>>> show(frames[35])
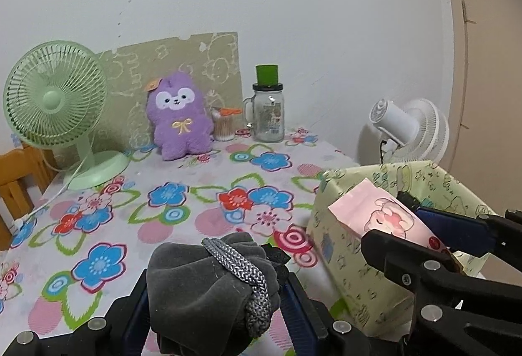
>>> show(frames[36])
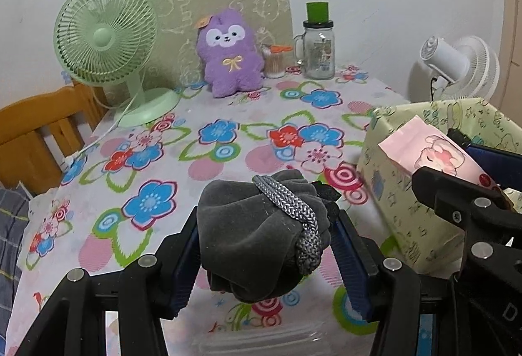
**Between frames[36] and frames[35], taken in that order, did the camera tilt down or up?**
up

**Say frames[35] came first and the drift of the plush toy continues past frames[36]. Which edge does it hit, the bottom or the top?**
the top

